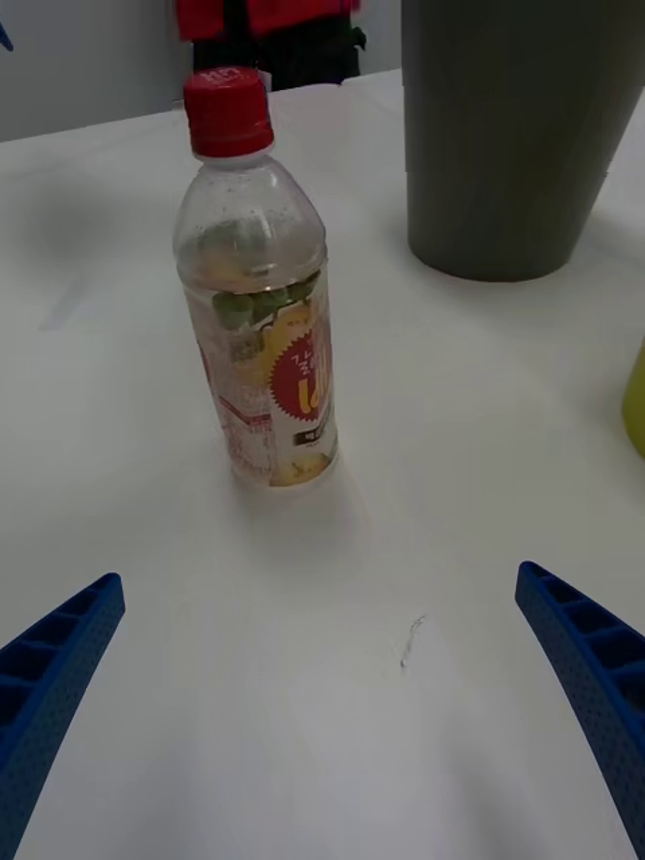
dist the red cap at pixel (221,112) to the bottle at pixel (251,264): 5.2 cm
the bottle at pixel (251,264) max extent: 19.7 cm
width (the red cap at pixel (221,112)): 2.8 cm
estimated width of the bottle at pixel (251,264): 6.1 cm
